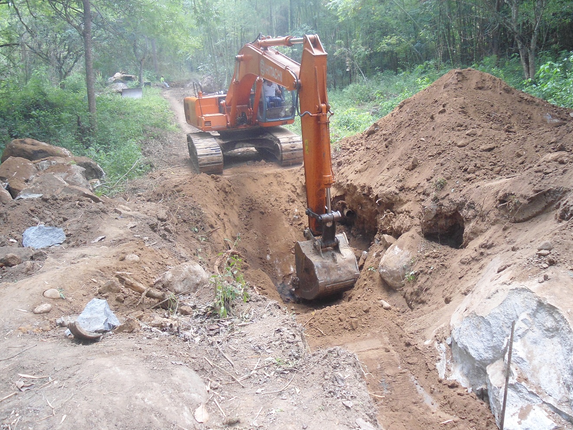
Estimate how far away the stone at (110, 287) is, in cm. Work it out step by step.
Edges: (98, 289), (121, 287)
Actual size ≈ 20.7 cm
Apparent size = sqrt((121 - 98)^2 + (289 - 287)^2) = 23 px
Focal length ≈ 520 px
Depth = focal length * actual size / apparent size = 520 * 20.7 / 23 = 468.0 cm
